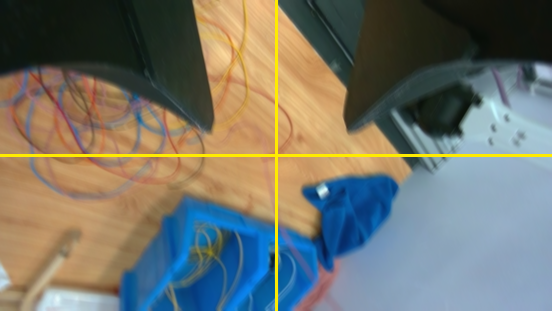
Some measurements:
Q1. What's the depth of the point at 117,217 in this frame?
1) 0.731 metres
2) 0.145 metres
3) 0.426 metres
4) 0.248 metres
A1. 3

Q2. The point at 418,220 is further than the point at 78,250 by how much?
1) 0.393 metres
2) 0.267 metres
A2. 2

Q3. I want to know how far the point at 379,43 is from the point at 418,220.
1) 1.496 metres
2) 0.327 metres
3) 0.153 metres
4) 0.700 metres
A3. 4

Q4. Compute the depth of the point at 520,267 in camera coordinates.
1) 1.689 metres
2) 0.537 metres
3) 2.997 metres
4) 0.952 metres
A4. 2

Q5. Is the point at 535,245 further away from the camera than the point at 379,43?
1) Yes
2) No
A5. 1

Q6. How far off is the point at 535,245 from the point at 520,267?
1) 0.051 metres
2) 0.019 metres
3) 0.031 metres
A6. 1

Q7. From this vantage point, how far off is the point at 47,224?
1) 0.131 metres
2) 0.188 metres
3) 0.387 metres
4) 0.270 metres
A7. 3

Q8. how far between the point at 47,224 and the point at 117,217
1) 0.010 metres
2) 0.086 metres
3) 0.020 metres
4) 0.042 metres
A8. 2

